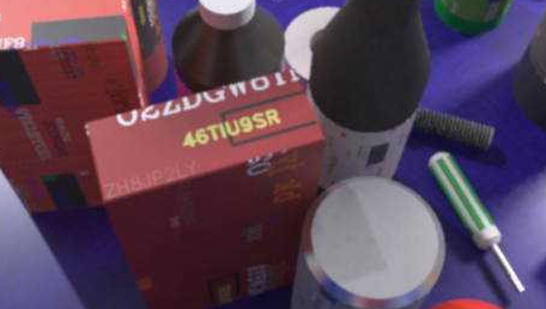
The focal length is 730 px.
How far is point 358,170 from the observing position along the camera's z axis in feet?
1.340

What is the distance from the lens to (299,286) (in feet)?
1.222

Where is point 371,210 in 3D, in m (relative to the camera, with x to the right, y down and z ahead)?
(0.046, 0.026, 0.344)

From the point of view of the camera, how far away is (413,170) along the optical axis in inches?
19.40

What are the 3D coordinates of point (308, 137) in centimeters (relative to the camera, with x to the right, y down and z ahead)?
(1.5, -0.7, 30.2)

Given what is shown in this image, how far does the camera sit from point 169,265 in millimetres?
364

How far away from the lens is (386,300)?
0.324 metres

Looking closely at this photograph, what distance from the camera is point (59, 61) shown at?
33.6 centimetres

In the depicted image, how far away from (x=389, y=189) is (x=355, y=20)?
0.269 feet

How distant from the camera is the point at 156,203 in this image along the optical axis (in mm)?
301

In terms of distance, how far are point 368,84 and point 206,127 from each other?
8.5 centimetres

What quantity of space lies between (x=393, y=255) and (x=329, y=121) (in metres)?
0.080

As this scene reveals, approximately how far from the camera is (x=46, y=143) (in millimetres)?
398
